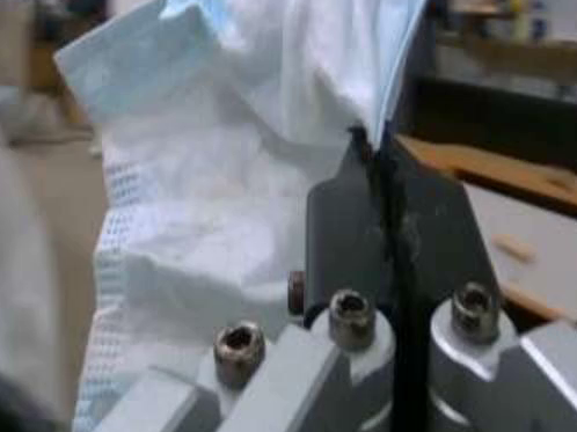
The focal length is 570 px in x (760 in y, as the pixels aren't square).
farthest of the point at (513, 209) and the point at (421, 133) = the point at (421, 133)
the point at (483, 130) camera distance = 6.0 ft
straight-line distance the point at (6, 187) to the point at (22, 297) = 0.3 ft
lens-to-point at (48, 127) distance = 11.2 ft
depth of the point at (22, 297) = 2.1 ft
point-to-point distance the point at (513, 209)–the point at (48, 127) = 9.3 ft
